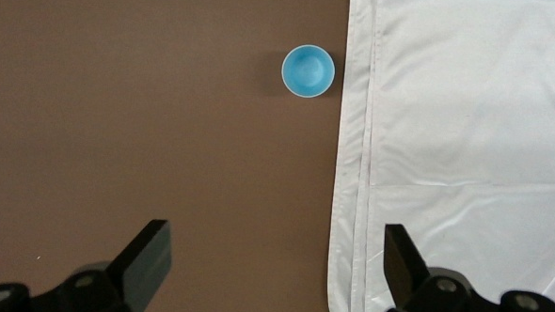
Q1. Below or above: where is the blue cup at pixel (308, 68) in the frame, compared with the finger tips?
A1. In the frame, the blue cup at pixel (308, 68) is above the finger tips.

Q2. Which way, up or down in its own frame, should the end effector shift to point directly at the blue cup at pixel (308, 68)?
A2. Move the gripper up.

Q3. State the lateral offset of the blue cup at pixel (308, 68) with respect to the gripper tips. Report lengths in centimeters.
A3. Around 2.1 centimetres to the right.

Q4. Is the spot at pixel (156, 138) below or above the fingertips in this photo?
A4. In the photo, the spot at pixel (156, 138) is above the fingertips.

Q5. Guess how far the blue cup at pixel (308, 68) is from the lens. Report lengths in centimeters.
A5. It's about 59.1 centimetres away.

